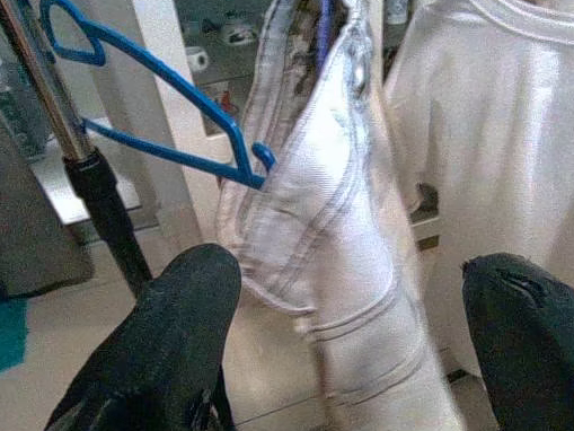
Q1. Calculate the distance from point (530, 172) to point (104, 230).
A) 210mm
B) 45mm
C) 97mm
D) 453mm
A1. D

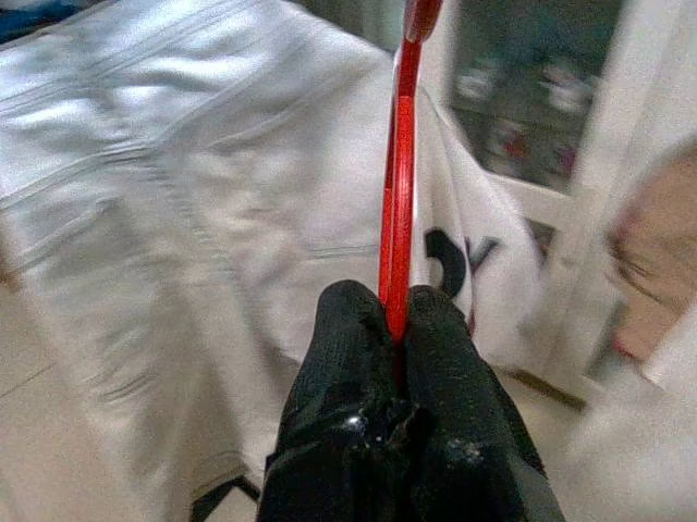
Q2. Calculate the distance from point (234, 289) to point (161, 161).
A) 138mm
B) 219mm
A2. A

